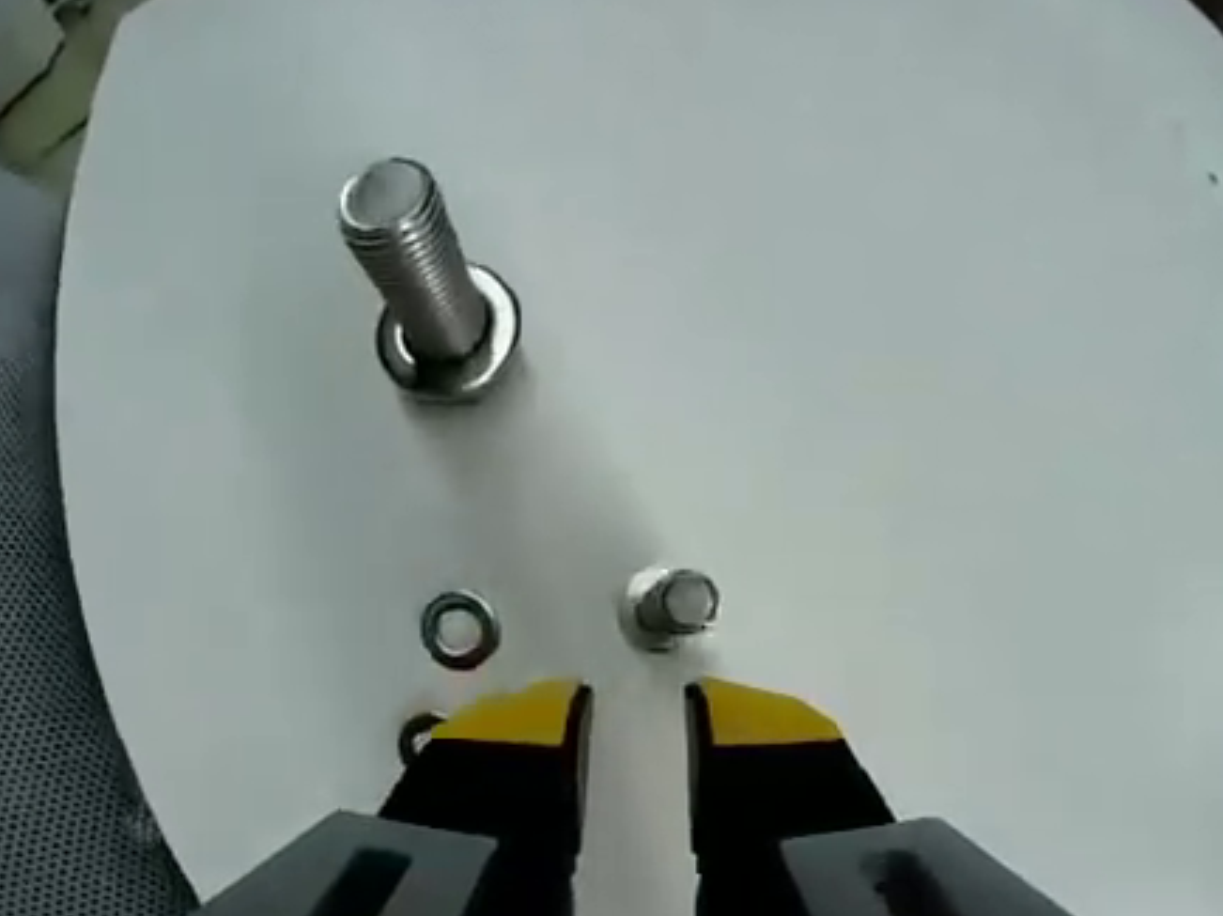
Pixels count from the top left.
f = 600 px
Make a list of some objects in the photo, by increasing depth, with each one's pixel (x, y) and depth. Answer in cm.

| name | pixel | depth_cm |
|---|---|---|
| metal washer | [415, 734] | 12.8 |
| large metal bolt | [449, 325] | 12.8 |
| metal washer | [466, 379] | 14.1 |

